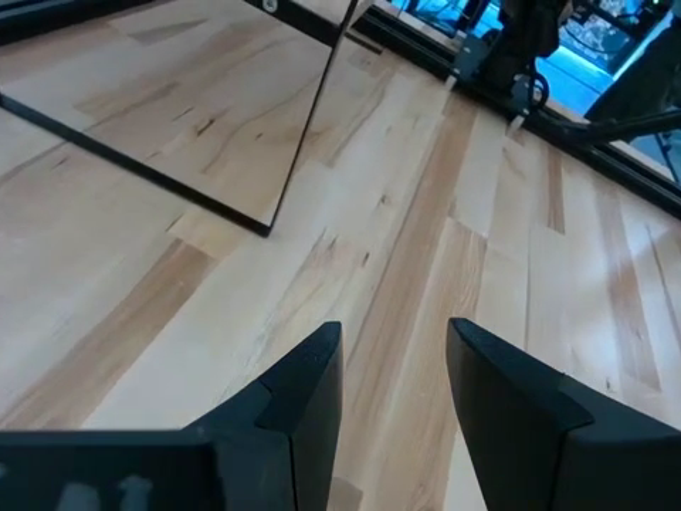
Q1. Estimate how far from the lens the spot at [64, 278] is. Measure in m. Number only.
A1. 0.248

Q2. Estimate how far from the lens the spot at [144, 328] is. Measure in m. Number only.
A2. 0.246

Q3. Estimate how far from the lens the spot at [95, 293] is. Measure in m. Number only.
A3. 0.249

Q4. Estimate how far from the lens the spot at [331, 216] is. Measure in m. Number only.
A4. 0.365

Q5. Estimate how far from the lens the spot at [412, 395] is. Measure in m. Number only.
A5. 0.284

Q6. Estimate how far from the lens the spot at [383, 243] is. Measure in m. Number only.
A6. 0.368

